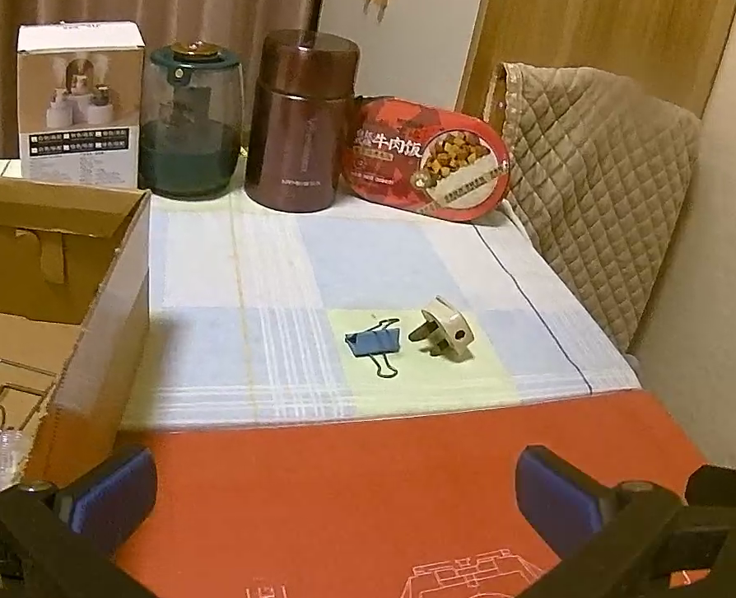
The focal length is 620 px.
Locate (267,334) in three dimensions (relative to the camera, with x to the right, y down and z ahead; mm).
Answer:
(-85, 30, 513)

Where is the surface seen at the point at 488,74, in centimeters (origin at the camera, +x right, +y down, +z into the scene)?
(16.9, -31.1, 80.3)

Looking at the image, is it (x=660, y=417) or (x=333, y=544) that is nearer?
(x=333, y=544)

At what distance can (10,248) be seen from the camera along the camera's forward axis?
0.420 metres

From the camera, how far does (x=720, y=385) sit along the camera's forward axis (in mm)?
963

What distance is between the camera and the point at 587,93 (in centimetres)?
81.3

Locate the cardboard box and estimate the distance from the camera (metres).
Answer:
(91, 341), 0.296 metres

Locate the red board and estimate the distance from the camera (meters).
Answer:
(355, 506), 0.386 meters

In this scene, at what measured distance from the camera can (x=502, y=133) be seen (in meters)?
0.800

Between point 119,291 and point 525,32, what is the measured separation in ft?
2.214

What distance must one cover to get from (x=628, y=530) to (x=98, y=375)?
0.300 meters

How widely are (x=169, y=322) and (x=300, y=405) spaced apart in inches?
5.45

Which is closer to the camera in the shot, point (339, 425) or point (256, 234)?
point (339, 425)

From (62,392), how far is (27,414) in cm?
17.0

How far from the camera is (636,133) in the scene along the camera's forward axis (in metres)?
0.866

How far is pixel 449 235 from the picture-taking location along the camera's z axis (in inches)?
28.37

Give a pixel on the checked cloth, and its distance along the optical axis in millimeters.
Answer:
[272, 308], 544 millimeters

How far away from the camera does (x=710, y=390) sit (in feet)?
3.234

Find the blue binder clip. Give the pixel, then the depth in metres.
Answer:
(375, 345), 0.516 metres

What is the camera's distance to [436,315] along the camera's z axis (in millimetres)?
515
